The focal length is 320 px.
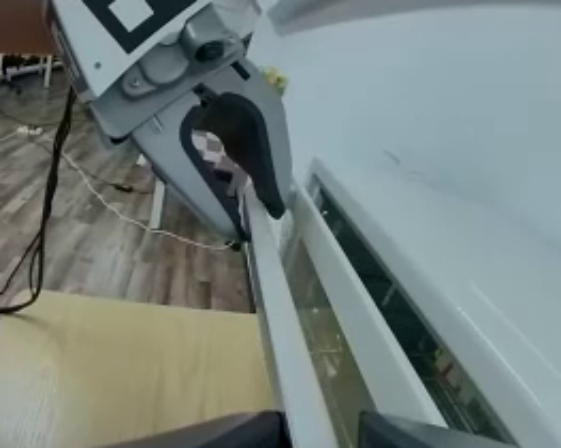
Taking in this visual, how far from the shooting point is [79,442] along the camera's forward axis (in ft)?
0.814

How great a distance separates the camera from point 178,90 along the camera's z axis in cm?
19.5

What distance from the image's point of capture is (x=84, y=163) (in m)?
2.457

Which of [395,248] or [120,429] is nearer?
[395,248]

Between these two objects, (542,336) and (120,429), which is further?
(120,429)

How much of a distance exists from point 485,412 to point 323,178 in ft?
0.783

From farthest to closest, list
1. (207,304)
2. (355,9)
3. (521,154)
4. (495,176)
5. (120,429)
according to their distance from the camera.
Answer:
(207,304), (355,9), (495,176), (521,154), (120,429)

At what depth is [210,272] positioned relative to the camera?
1779mm

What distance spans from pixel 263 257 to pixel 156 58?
0.131m

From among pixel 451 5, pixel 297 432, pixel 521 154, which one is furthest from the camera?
pixel 451 5

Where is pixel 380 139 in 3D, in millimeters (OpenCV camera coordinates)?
(233, -204, 736)

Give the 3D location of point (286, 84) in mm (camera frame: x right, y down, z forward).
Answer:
(25, -804, 1814)

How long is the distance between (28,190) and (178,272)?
4.036ft

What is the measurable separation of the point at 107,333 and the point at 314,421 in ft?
1.215

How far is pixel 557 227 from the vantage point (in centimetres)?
29.7

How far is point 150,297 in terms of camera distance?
146.4 cm

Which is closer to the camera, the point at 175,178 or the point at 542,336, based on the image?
the point at 542,336

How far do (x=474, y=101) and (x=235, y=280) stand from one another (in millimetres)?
1530

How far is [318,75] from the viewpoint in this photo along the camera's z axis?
1.290 meters

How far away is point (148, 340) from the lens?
15.41 inches

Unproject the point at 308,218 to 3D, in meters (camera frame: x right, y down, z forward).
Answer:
(0.020, -0.004, 0.230)

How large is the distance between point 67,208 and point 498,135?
2201 millimetres

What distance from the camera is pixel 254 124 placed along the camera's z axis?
0.748 feet
